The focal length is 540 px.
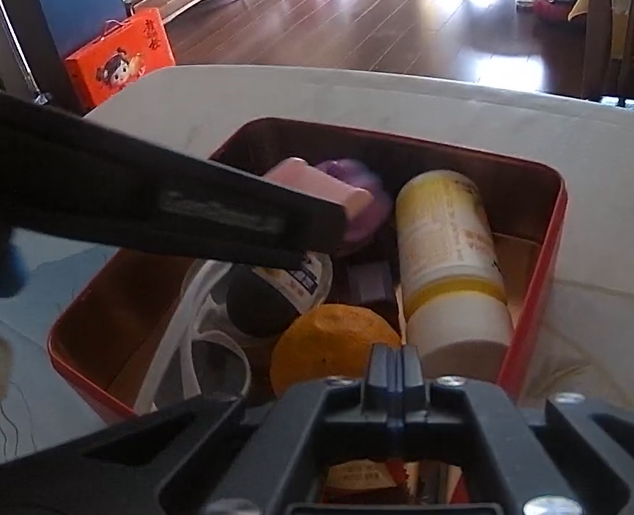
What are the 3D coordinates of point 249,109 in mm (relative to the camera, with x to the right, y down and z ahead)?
(-58, -122, 440)

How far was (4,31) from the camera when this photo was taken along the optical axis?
1678 millimetres

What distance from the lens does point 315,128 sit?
0.950 ft

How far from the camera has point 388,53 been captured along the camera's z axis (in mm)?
2129

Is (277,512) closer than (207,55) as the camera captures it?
Yes

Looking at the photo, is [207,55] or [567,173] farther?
[207,55]

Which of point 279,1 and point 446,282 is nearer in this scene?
point 446,282

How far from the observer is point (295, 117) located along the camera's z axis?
0.42 m

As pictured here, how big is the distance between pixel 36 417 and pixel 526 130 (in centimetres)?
36.1

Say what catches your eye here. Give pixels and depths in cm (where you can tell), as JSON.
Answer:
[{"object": "red tin", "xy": [542, 270], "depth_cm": 19.2}, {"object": "pink ribbed block", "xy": [308, 176]}]

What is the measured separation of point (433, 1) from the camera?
2471 mm

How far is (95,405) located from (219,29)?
2.75m

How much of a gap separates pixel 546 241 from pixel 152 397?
6.38 inches

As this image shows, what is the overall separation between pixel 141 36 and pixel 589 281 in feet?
7.51

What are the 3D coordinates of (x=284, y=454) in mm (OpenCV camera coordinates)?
(-5, 27, 71)

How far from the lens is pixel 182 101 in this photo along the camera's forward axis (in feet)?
1.56

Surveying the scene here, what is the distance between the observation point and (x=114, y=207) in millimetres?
90

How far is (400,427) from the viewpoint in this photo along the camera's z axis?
9.2 cm
